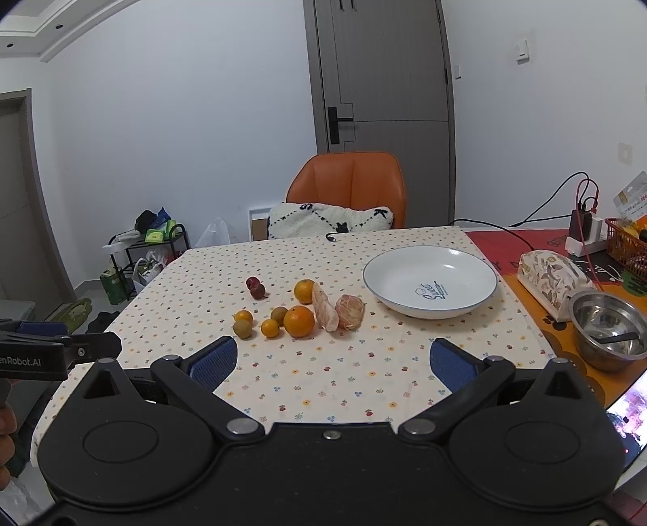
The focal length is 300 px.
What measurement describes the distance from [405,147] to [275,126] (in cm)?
84.2

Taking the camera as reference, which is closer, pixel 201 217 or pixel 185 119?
pixel 185 119

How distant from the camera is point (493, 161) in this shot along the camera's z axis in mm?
1306

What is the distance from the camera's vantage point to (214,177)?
1885mm

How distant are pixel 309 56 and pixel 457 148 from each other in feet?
3.65

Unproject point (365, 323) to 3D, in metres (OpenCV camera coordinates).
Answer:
(0.046, 0.080, 0.420)

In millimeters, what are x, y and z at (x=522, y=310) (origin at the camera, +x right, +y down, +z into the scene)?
(284, 66, 383)

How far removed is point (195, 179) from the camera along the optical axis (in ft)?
6.18

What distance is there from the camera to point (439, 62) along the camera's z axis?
1.54 meters

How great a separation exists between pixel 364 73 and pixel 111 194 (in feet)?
6.83

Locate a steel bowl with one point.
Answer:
(610, 330)

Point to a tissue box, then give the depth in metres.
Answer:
(552, 277), 0.370 metres

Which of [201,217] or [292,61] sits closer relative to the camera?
[292,61]

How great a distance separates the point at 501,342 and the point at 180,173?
212.7 centimetres

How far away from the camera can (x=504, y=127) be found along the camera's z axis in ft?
3.75

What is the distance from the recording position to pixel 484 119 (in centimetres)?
131.1

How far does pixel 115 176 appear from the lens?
1832mm

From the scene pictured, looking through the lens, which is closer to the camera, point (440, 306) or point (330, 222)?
point (440, 306)

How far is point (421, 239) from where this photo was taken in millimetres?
670
